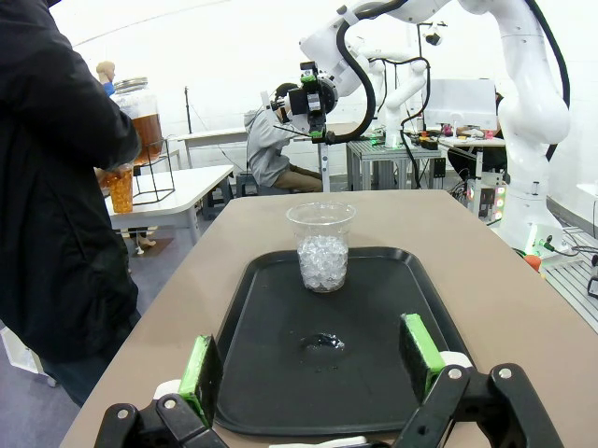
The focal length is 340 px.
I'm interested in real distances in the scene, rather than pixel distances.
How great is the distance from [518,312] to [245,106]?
396.1 cm

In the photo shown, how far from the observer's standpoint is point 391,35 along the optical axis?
3446 mm

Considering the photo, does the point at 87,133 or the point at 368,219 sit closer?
the point at 87,133

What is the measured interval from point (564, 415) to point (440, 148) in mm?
2409

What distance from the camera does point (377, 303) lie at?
420 mm

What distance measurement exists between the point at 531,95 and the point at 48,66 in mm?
867

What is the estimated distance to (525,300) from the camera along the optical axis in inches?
15.16

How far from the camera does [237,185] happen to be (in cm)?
341.9

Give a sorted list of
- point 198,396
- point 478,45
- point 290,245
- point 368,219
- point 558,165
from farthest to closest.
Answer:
point 478,45
point 558,165
point 368,219
point 290,245
point 198,396

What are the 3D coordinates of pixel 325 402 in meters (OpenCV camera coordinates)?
(0.024, 0.158, 0.282)

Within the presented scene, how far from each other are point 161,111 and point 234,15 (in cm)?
154.1

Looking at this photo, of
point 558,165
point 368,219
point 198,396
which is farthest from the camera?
point 558,165

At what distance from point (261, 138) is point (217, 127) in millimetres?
1860

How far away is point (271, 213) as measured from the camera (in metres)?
0.776

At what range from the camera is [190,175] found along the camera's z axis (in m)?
1.249

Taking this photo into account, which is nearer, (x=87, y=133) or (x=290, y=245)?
(x=87, y=133)

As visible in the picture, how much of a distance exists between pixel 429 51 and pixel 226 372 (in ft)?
13.707

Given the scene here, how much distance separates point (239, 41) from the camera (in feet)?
11.747

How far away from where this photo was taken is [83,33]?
3.501 meters

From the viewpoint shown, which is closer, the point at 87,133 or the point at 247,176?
the point at 87,133

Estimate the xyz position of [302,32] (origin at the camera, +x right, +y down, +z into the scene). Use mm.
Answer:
(33, -2314, 3502)

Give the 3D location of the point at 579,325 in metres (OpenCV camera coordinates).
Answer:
(0.356, 0.121, 0.310)

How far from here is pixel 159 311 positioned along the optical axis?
43.7 cm
